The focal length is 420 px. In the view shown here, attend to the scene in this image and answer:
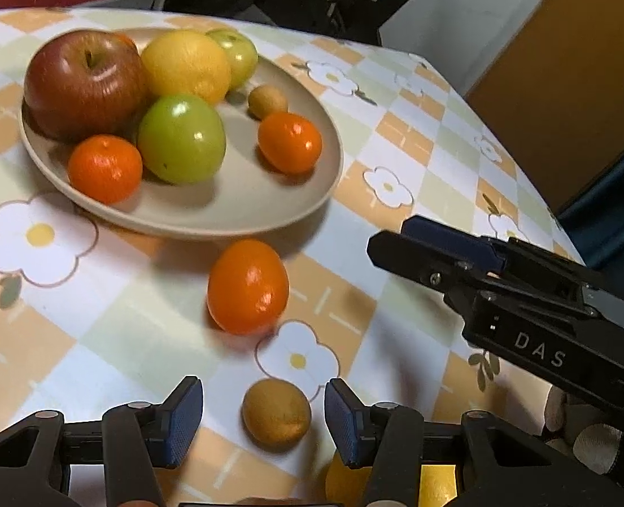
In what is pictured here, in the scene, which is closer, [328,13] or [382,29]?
[328,13]

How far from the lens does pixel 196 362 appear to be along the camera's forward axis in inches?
6.83

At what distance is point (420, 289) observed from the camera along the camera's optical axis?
0.263 m

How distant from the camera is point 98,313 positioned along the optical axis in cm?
16.4

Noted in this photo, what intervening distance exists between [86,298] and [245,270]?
7.2 cm

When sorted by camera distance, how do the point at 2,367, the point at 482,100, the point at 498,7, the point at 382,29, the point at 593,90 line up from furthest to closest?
1. the point at 382,29
2. the point at 498,7
3. the point at 482,100
4. the point at 593,90
5. the point at 2,367

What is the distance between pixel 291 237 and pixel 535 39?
2.387 ft

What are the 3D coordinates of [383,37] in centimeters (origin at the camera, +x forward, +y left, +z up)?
(131.0, -26.1, 74.4)

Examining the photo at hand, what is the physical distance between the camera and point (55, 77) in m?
0.160

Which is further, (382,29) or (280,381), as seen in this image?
(382,29)

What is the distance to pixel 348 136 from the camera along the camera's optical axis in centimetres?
32.9

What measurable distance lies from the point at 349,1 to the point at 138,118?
93.0 centimetres

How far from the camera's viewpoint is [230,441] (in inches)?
6.31

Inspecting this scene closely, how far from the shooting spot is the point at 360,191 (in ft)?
0.959

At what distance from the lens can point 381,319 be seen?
0.235 meters

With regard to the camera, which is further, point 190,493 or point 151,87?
point 151,87

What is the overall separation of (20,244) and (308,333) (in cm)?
14.8

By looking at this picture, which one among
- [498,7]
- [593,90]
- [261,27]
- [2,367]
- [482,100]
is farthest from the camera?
[498,7]

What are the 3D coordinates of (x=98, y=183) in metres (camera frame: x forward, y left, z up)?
(0.174, 0.096, 0.034)

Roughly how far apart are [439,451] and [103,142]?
18.5 centimetres

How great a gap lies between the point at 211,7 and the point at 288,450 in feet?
4.405

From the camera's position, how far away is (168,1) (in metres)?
1.153

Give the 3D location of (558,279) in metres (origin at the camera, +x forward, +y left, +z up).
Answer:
(0.200, -0.134, -0.011)
